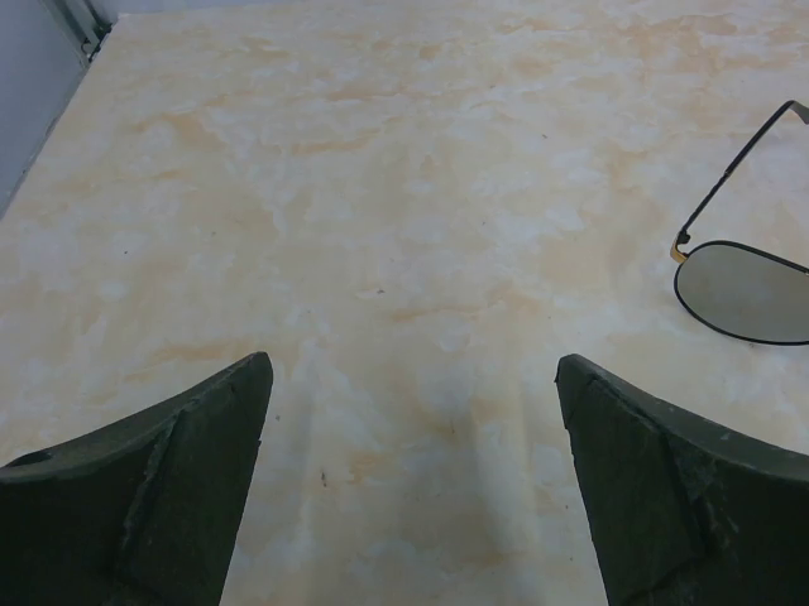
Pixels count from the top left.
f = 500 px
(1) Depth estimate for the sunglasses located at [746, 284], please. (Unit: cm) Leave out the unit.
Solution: 19.0
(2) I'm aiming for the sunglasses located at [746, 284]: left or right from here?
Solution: right
